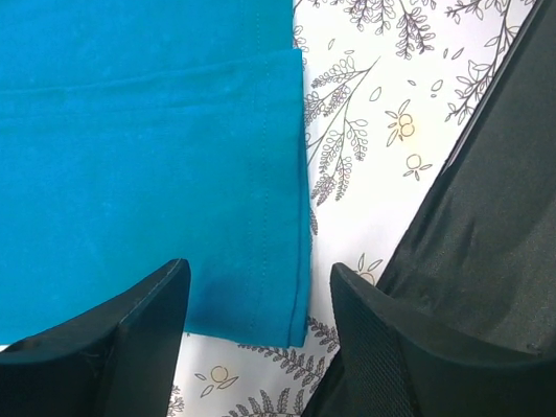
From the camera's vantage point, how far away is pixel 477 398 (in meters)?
0.048

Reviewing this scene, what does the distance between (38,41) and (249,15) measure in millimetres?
96

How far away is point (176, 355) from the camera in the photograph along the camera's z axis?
129 mm

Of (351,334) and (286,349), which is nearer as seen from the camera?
(351,334)

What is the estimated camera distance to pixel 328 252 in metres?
0.168

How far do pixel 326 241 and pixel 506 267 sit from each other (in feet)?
0.231

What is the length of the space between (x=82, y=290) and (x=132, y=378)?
0.343 ft

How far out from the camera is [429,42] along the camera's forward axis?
0.164 metres

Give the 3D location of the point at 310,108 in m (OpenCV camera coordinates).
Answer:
(0.013, -0.041, 0.169)

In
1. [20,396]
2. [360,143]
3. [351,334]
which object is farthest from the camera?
[360,143]

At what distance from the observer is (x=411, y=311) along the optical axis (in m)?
0.097

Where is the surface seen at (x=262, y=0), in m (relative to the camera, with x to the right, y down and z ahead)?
(-0.006, -0.085, 0.169)

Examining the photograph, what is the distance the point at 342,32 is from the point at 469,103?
0.188 feet

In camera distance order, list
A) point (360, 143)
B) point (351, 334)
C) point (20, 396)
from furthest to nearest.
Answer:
point (360, 143)
point (351, 334)
point (20, 396)

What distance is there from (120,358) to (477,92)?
0.156m

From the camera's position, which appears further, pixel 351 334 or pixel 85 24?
pixel 85 24

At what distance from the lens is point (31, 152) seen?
7.05 inches

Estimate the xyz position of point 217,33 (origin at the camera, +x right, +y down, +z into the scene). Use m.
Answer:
(-0.025, -0.072, 0.171)

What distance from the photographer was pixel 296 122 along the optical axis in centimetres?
16.5

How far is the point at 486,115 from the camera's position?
163 mm

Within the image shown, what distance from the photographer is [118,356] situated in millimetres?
78

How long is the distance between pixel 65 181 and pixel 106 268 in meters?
0.043

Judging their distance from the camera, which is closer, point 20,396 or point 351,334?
point 20,396
